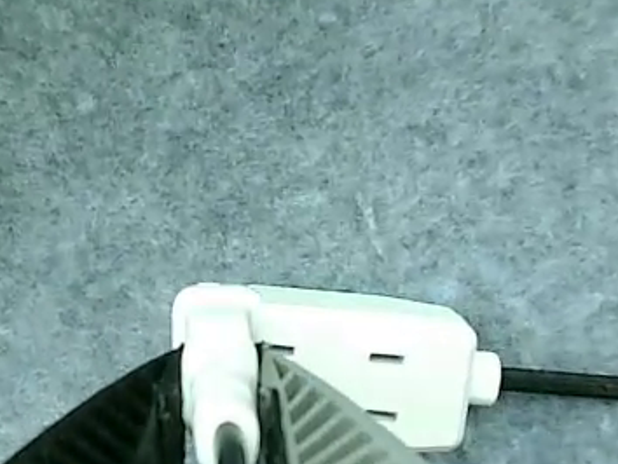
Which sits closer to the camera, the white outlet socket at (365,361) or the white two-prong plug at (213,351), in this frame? white two-prong plug
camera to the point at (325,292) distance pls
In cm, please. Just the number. 17.0
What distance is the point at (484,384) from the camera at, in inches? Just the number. 6.6
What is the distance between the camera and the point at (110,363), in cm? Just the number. 17.7
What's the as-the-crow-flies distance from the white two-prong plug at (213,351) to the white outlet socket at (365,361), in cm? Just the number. 4.0
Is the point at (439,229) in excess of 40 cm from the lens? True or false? False.
